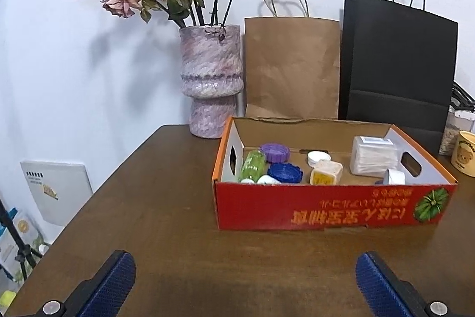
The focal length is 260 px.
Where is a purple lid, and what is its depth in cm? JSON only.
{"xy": [275, 152], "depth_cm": 44.2}
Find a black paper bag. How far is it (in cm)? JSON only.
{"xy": [403, 56], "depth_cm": 41.1}
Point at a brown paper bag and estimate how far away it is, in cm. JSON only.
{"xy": [292, 56], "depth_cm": 49.1}
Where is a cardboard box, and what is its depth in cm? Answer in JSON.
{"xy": [358, 202], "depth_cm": 28.1}
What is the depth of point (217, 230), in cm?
31.1
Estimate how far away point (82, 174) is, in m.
0.781
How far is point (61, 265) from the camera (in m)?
0.242
